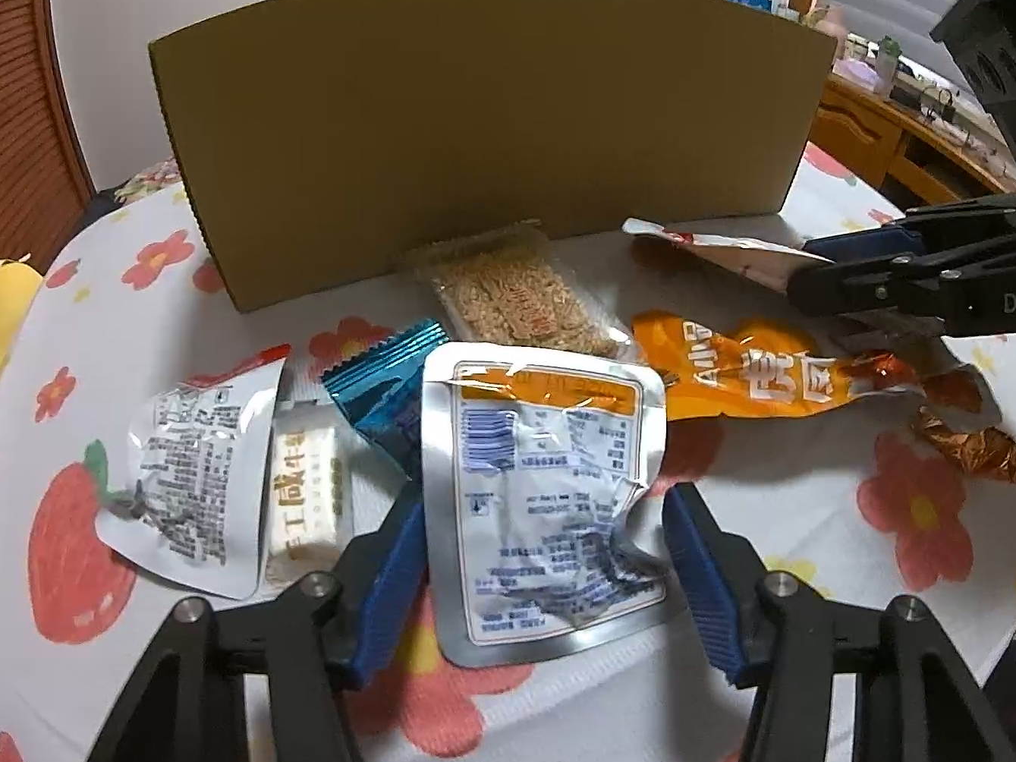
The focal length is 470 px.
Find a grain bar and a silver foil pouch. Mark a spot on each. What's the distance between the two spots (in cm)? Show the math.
Grain bar: at (520, 302), depth ≈ 15.4 cm
Silver foil pouch: at (551, 499), depth ≈ 11.1 cm
Offset across the image ≈ 5.5 cm
Depth offset = 15.4 − 11.1 = 4.3 cm
Total distance = √(offset across the image² + depth offset²) = √(5.5² + 4.3²) = 7.0 cm
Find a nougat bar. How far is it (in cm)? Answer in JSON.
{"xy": [308, 492], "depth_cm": 10.8}
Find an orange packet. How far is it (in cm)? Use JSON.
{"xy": [771, 370], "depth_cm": 14.4}
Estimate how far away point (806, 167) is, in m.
0.33
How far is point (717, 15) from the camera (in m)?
0.14
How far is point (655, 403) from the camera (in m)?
0.13
